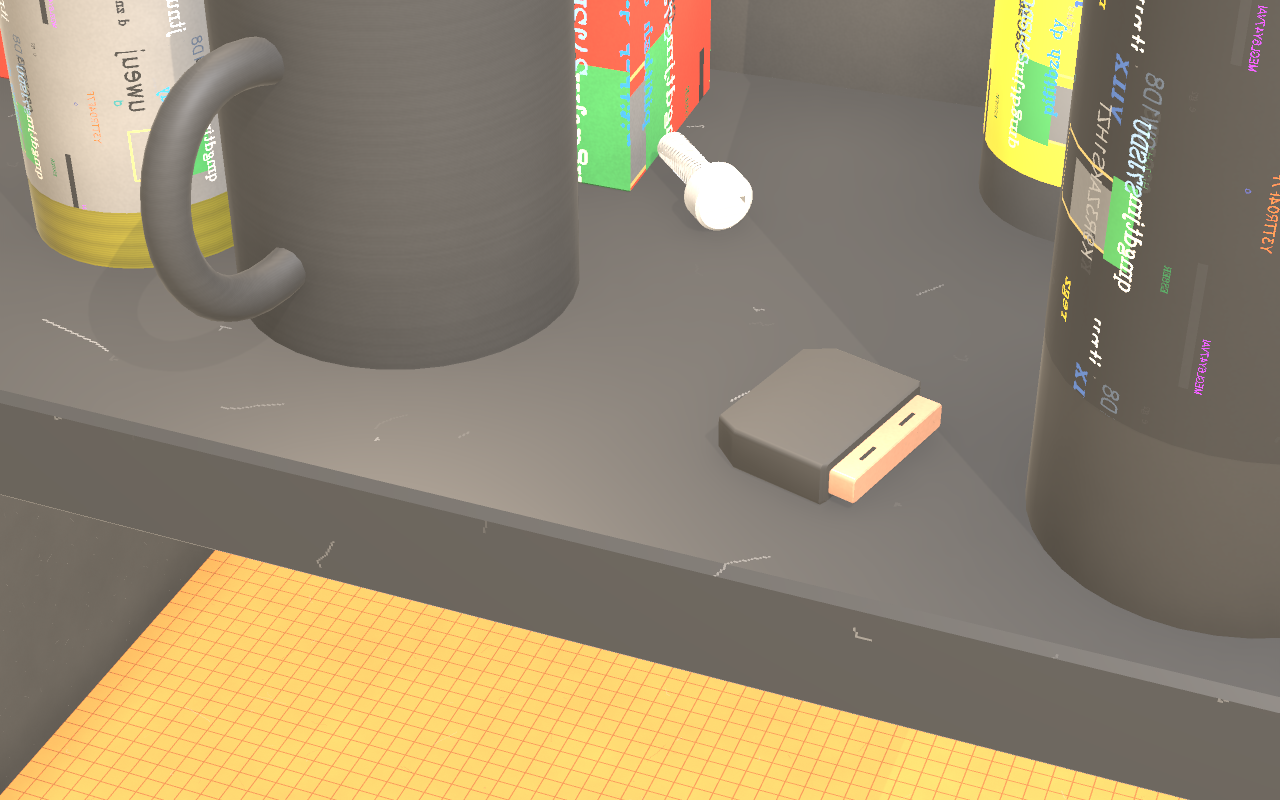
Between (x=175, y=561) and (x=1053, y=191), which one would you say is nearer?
(x=1053, y=191)

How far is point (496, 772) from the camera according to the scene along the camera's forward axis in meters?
1.422

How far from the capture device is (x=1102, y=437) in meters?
0.408

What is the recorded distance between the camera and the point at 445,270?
47.7 cm

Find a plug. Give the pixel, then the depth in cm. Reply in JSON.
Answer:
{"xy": [827, 425], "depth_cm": 45.5}

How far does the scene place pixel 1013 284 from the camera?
1.700 ft

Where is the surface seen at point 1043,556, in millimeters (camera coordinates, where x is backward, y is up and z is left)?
(-435, -30, -79)

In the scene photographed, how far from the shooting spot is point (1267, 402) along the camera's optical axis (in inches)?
15.17

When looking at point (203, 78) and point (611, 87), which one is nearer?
point (203, 78)

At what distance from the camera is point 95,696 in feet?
4.861

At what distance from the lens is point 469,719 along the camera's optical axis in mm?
1462

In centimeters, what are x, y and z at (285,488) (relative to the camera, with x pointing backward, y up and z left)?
(-46.5, -1.8, 7.4)

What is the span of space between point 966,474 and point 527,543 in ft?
0.298

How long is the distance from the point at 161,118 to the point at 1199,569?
216mm

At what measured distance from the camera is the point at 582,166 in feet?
1.819

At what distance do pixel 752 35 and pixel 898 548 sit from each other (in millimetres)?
208

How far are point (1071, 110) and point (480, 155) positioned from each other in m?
0.128

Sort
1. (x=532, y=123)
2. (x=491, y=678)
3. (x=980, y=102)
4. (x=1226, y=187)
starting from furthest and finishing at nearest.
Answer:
(x=491, y=678), (x=980, y=102), (x=532, y=123), (x=1226, y=187)
